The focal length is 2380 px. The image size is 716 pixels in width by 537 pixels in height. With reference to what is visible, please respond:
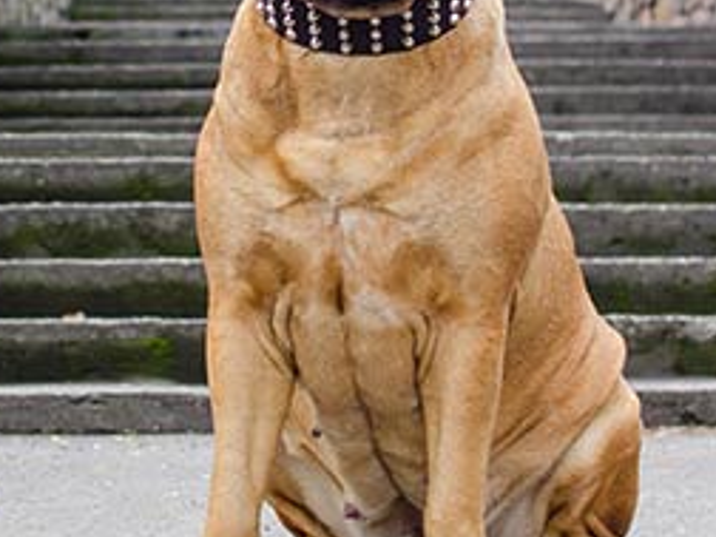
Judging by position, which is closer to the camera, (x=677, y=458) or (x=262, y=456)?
(x=262, y=456)

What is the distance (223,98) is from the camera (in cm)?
419

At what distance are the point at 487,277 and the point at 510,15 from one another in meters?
11.7

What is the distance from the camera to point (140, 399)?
7.22 m

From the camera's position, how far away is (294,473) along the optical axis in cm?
434

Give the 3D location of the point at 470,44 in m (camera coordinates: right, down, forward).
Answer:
(0.20, -0.40, 4.19)

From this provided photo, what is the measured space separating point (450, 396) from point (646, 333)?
375 centimetres

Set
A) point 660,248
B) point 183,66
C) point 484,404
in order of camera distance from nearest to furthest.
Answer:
point 484,404, point 660,248, point 183,66

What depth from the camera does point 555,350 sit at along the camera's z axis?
4335mm

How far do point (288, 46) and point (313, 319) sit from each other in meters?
0.48

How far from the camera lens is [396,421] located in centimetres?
419

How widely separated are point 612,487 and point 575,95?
23.0 ft

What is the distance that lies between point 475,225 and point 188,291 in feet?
13.1

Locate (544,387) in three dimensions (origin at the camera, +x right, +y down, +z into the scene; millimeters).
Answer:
(336, 215, 4325)

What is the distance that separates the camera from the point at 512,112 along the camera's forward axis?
4.16 meters

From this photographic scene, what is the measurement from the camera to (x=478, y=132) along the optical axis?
411 cm

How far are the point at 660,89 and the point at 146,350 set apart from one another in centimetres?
469

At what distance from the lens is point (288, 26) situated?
413 cm

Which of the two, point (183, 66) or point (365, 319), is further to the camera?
point (183, 66)

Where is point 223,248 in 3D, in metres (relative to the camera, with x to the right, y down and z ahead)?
(-0.23, -0.03, 4.08)

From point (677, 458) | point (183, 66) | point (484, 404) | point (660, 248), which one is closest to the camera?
point (484, 404)

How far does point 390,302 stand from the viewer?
405cm

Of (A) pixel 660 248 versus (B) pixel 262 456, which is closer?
(B) pixel 262 456
